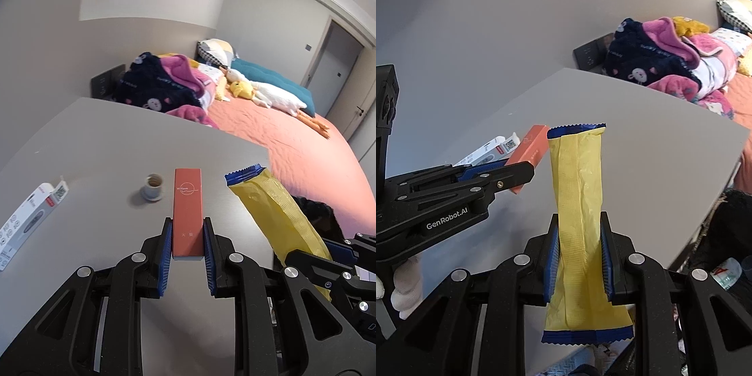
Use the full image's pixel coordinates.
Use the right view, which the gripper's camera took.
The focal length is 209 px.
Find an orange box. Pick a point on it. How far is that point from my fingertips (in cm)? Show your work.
Where the fingertips would meet: pixel (581, 225), depth: about 12.9 cm
Orange box: pixel (529, 147), depth: about 17.8 cm
Forward = object depth - fingertip depth = 17.8 - 12.9 = 4.9 cm
Right of the fingertips: about -4.6 cm
Down from the fingertips: about -5.5 cm
Straight-line distance = sqrt(forward^2 + right^2 + down^2) = sqrt(4.9^2 + (-4.6)^2 + (-5.5)^2) = 8.7 cm
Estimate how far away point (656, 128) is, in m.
0.301
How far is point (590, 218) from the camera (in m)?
0.108
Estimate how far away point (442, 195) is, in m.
0.104
